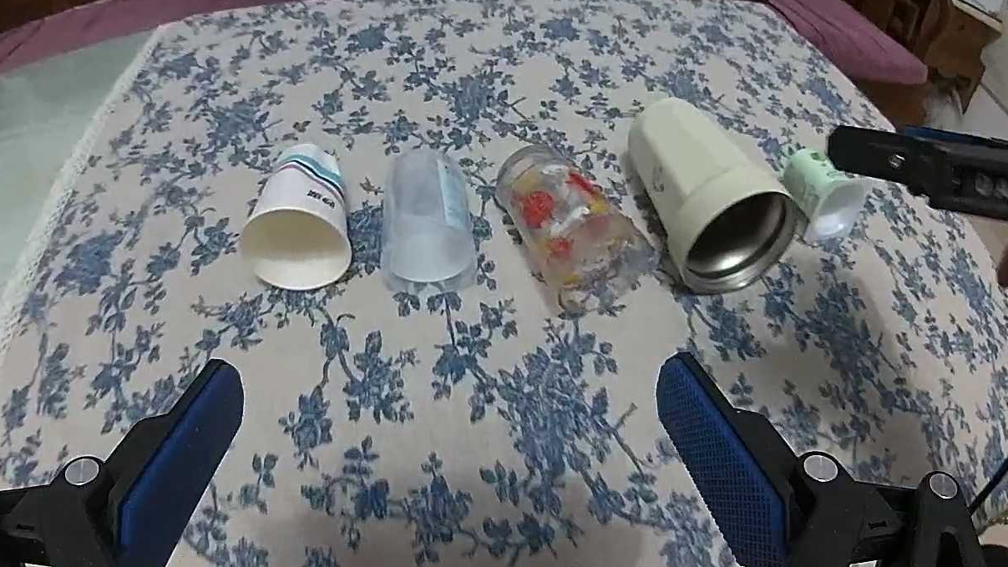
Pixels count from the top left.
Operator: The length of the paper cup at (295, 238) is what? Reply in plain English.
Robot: around 9.6 cm
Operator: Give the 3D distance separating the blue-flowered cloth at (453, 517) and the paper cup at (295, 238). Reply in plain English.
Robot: Around 18.6 cm, point to point.
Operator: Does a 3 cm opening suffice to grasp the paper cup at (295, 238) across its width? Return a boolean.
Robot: False
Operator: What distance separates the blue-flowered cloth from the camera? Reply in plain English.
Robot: That's 23.0 cm.
